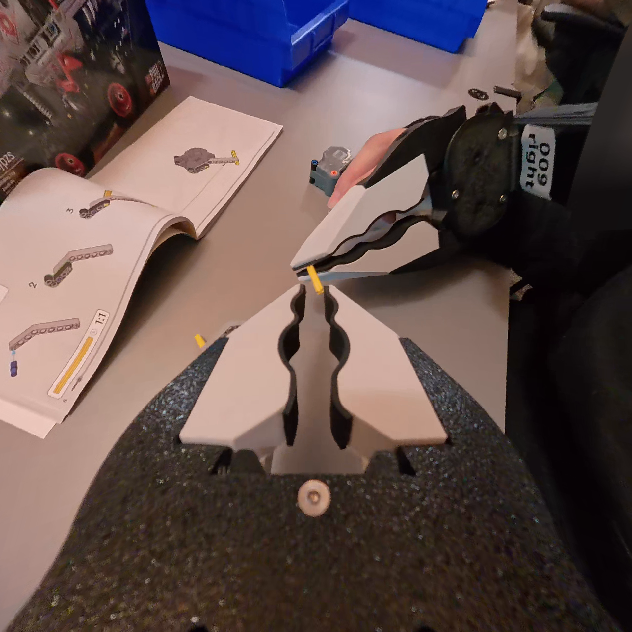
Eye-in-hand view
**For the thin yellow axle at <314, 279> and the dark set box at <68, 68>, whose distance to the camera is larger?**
the dark set box

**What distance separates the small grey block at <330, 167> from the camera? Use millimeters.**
275 mm

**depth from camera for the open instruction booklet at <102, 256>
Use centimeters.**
19.3 cm

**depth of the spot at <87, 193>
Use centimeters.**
20.6 cm

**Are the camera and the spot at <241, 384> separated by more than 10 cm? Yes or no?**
no

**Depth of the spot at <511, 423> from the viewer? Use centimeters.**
20.9 cm

